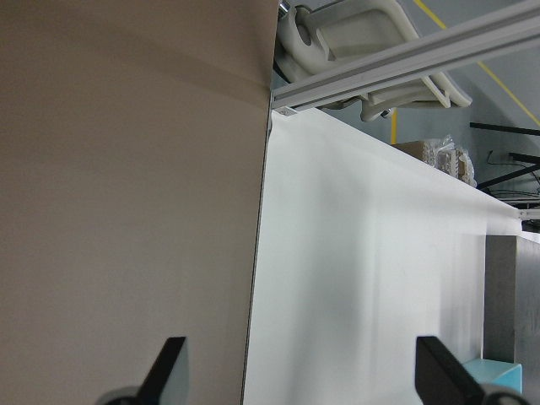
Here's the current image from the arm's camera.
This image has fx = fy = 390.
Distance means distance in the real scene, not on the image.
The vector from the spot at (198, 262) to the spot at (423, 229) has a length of 59.6 cm.
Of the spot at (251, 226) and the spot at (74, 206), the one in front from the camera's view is the spot at (74, 206).
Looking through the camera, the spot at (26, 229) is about 35.6 cm away.
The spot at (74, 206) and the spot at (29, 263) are 6.7 cm apart.
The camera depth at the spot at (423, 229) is 88.6 cm.
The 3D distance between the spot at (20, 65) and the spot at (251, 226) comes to 31.7 cm.
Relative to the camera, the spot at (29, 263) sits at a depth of 35.3 cm.
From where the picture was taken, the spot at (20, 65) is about 37.2 cm away.
